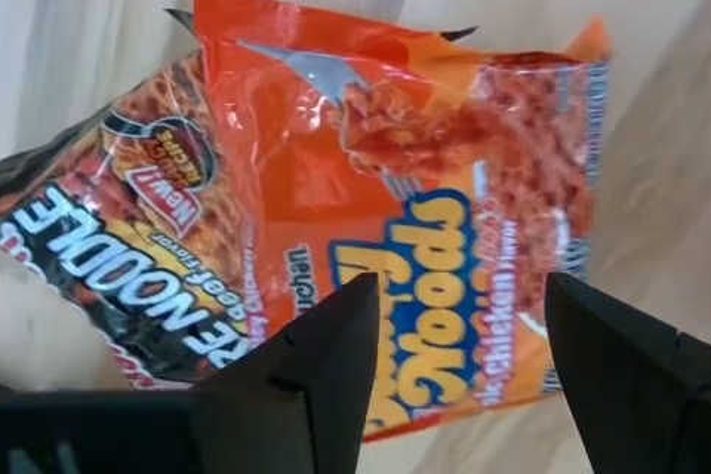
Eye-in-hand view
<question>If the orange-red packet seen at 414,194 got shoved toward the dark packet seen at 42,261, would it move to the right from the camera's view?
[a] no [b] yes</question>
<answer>[a] no</answer>
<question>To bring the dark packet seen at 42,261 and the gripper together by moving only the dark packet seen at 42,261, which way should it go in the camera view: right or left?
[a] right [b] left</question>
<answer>[a] right</answer>
